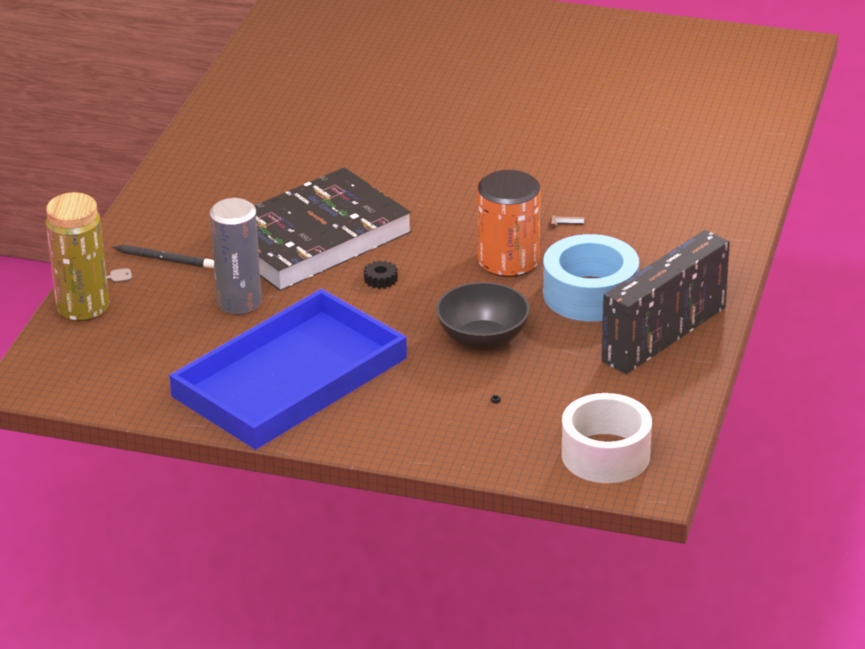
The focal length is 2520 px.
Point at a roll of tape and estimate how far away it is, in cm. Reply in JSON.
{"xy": [582, 263], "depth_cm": 300.0}
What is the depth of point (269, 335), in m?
2.901
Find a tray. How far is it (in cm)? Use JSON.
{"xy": [287, 368], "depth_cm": 286.4}
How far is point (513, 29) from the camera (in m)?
3.513
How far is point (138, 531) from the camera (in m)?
3.627
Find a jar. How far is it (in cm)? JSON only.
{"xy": [77, 257], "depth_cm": 289.2}
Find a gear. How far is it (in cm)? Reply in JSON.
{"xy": [380, 275], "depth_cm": 299.4}
